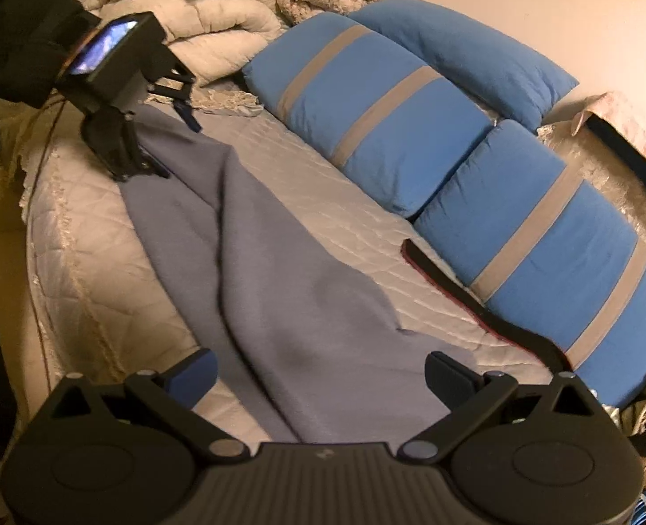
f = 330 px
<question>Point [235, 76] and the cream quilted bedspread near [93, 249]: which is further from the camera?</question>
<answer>Point [235, 76].</answer>
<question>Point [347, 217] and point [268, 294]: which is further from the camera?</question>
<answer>Point [347, 217].</answer>
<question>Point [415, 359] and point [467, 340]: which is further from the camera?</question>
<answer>Point [467, 340].</answer>
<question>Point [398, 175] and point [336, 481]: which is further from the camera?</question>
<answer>Point [398, 175].</answer>
